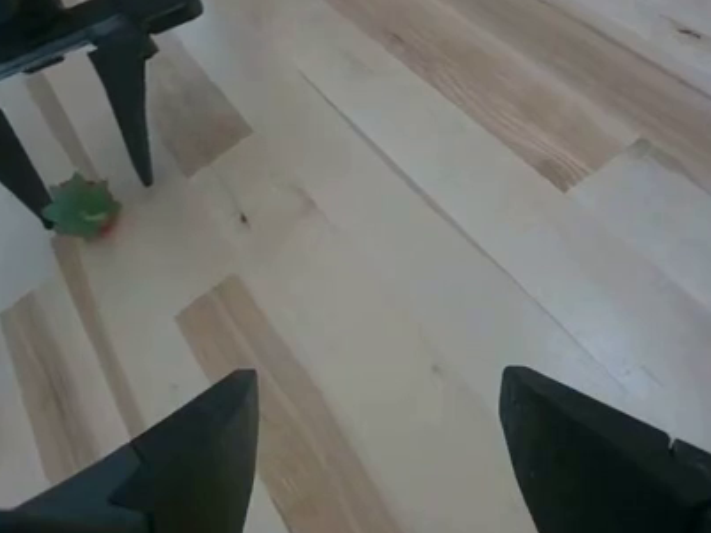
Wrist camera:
[request] Looking at the picture, what's the actual width of the berry? Reply in plain English.
[reply] It measures about 35 mm.
